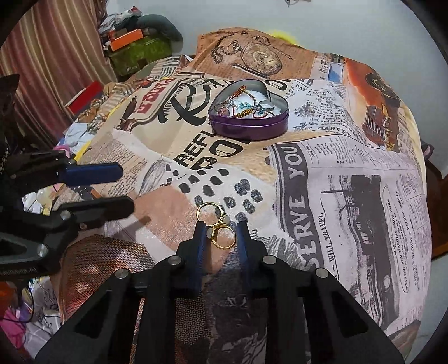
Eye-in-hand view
distance between the surface at (278, 251) and the printed cloth at (349, 181) (inches) ... 4.3
front-most of the printed cloth at (349, 181), the surface at (240, 301) ... surface at (240, 301)
farther target (the surface at (158, 136), the surface at (257, 109)) ... surface at (158, 136)
the surface at (252, 75) z-depth (inches) ... 15.7
